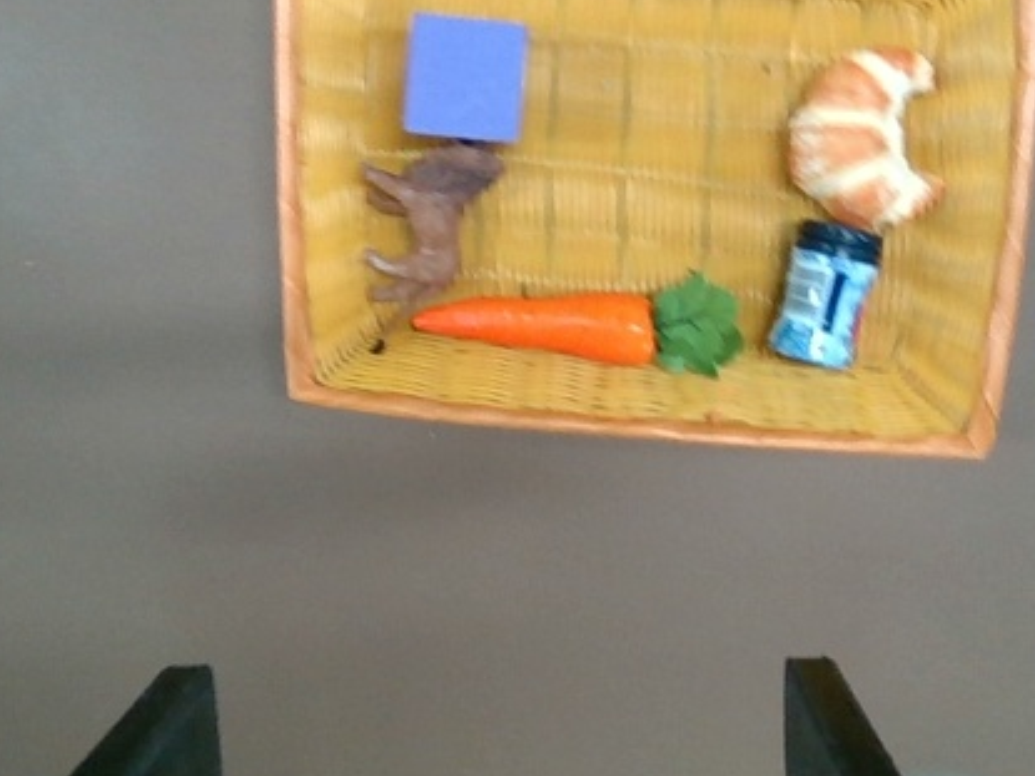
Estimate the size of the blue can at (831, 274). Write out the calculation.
Physical size ≈ 7.9 cm
Opposite edges: (808, 362), (845, 225)
Apparent size = sqrt((845 - 808)^2 + (362 - 225)^2) = 142 px
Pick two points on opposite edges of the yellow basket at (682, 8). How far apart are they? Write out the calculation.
Physical size ≈ 39.0 cm
Opposite edges: (281, 138), (1028, 185)
Apparent size = sqrt((1028 - 281)^2 + (185 - 138)^2) = 748 px
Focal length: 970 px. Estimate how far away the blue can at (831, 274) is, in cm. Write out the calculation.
Depth = focal length * physical size / apparent size = 970 * 7.9 / 142 = 54.0 cm
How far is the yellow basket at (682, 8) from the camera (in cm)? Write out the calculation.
Depth = focal length * physical size / apparent size = 970 * 39.0 / 748 = 50.6 cm
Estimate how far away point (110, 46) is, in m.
0.566
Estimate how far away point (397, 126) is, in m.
0.562
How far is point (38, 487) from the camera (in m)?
0.610
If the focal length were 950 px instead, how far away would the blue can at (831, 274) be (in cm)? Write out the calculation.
Depth = focal length * physical size / apparent size = 950 * 7.9 / 142 = 52.9 cm
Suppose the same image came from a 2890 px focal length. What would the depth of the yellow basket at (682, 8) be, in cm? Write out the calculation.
Depth = focal length * physical size / apparent size = 2890 * 39.0 / 748 = 150.7 cm
